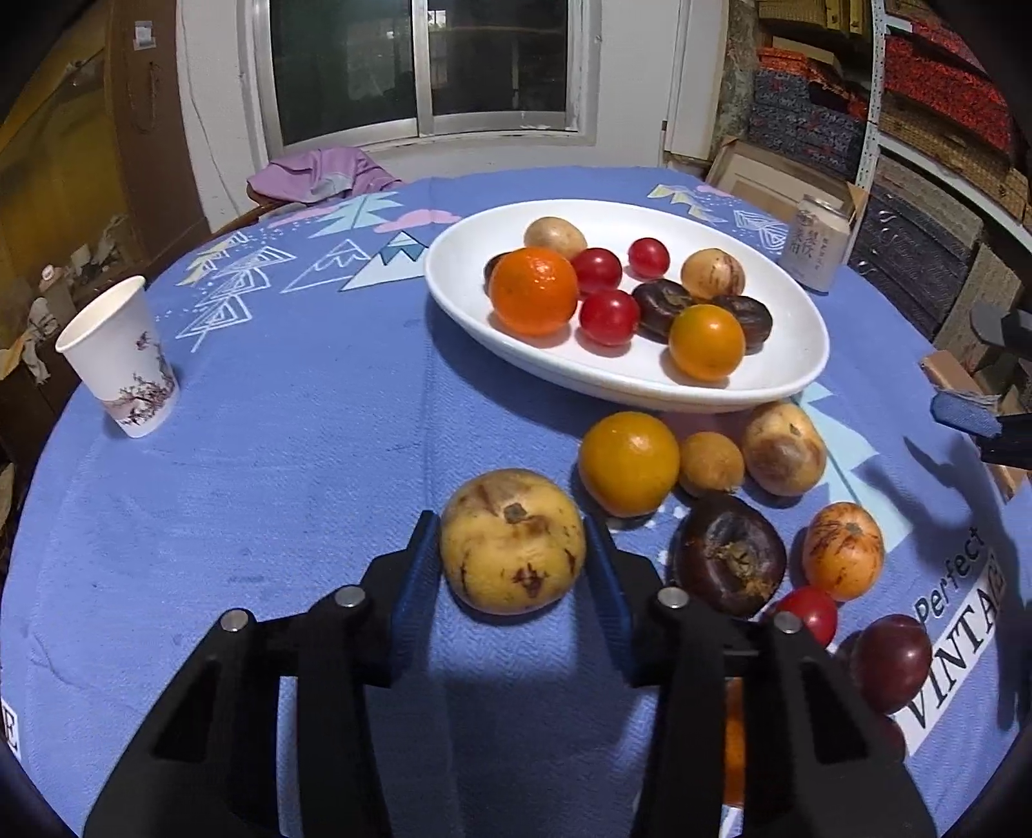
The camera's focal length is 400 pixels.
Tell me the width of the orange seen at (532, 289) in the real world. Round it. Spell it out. Four centimetres.
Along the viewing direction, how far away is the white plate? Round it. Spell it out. Twenty-three centimetres.
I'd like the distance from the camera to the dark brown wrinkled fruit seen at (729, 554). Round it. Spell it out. Eleven centimetres.
